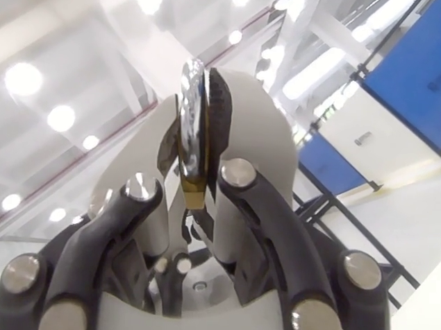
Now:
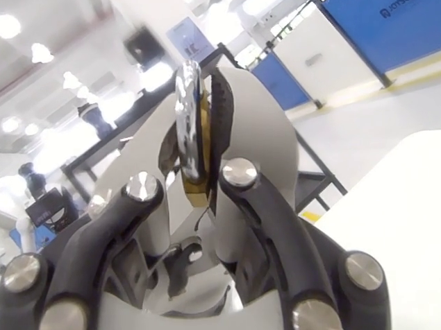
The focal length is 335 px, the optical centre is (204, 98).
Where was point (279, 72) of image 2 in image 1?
[328, 153]
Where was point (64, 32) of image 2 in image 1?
[112, 124]
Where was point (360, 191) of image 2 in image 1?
[434, 282]
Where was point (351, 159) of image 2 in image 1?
[420, 246]
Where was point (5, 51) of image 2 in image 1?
[59, 142]
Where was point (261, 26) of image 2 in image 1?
[303, 108]
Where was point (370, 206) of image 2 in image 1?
out of view
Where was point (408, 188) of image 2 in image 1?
out of view
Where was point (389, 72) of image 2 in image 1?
out of view
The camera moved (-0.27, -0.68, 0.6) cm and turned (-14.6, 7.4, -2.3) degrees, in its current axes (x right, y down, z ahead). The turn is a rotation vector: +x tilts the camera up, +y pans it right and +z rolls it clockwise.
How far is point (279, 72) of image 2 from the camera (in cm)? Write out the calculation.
In image 1: (328, 153)
Lens distortion: small
Corrected for the turn = (328, 153) rotated by (14.6, -7.4, 2.3) degrees = (279, 70)
Shift in y = 70 − 72 = -2 px, too small to triangulate
Estimated depth ≈ 445.2 cm
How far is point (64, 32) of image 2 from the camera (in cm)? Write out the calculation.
In image 1: (112, 124)
Lens distortion: small
Corrected for the turn = (112, 124) rotated by (14.6, -7.4, 2.3) degrees = (62, 32)
Shift in x = 62 − 64 = -2 px, too small to triangulate
Estimated depth ≈ 569.4 cm
